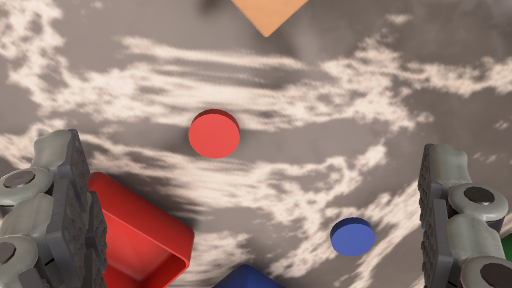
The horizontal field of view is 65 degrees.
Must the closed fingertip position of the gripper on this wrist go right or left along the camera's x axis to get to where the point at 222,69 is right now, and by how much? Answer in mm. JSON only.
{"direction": "left", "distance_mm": 27}

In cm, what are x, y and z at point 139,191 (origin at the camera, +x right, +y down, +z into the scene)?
(-11.2, 4.6, 38.4)

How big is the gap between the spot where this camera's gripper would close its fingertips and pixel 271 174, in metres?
0.230

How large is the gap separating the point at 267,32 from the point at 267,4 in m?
0.013

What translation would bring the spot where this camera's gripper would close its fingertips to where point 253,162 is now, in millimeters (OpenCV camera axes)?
(-2, 6, 223)

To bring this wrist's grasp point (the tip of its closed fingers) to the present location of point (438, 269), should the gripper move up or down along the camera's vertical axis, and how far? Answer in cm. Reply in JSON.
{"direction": "down", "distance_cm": 2.0}

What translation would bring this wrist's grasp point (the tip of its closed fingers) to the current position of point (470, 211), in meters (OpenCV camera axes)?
(0.058, 0.008, -0.038)

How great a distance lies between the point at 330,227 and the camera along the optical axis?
408mm

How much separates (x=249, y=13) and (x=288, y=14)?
0.019m

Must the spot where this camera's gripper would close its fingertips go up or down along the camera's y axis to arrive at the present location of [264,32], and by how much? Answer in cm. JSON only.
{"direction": "up", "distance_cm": 6.7}

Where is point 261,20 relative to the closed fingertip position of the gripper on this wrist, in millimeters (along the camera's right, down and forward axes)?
(3, -72, 51)

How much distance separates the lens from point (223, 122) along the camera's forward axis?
33.6cm

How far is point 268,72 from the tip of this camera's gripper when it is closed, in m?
0.193

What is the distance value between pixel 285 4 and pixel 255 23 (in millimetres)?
17

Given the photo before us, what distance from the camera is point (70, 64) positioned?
32.0 centimetres

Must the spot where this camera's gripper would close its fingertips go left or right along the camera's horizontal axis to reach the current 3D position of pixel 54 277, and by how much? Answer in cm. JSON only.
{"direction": "left", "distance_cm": 4.9}

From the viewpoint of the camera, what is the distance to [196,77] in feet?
1.072

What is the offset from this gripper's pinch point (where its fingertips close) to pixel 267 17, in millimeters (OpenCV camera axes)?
(6, -73, 51)

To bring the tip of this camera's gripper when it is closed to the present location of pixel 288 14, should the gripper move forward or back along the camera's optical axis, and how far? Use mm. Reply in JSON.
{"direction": "forward", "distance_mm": 50}

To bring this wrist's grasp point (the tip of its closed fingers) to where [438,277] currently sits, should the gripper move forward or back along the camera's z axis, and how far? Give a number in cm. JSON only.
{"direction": "back", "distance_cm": 4.8}
